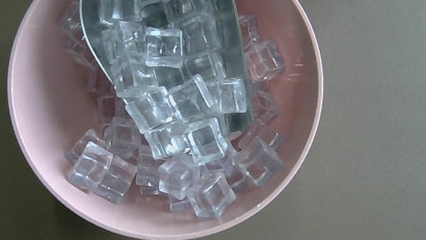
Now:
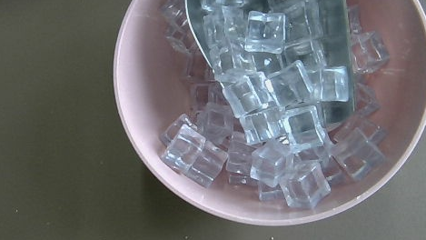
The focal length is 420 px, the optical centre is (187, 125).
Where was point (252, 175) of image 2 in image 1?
[161, 189]
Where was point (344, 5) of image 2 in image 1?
[237, 18]
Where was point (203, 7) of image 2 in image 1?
[101, 21]
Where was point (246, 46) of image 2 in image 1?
[146, 62]
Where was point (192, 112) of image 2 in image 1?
[100, 125]
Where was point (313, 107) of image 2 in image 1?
[214, 120]
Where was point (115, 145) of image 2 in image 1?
[23, 163]
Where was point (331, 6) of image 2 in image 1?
[225, 19]
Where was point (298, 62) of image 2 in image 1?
[197, 76]
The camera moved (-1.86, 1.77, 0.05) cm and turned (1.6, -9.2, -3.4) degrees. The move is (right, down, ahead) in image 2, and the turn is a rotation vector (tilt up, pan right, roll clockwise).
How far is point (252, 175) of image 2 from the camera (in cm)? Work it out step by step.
Same point in image 1: (161, 189)
Lens distortion: small
Corrected for the turn = (161, 189) rotated by (-1.6, 9.2, 3.4) degrees = (224, 202)
Shift in x = 224 - 252 = -28 px
Pixels from centre = 224 - 187 = 37 px
Depth = (focal length * move right - pixels from centre * move ahead) / shift = (420 * (-1.86) - 37 * 0.05) / (-28) = (-781.2 - 1.85) / (-28) = -783.05 / (-28) = 28.0 cm
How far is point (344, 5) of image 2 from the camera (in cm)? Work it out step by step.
Same point in image 1: (237, 18)
Lens distortion: small
Corrected for the turn = (237, 18) rotated by (-1.6, 9.2, 3.4) degrees = (313, 32)
Shift in x = 313 - 344 = -31 px
Pixels from centre = 313 - 187 = 126 px
Depth = (focal length * move right - pixels from centre * move ahead) / shift = (420 * (-1.86) - 126 * 0.05) / (-31) = (-781.2 - 6.3) / (-31) = -787.5 / (-31) = 25.4 cm
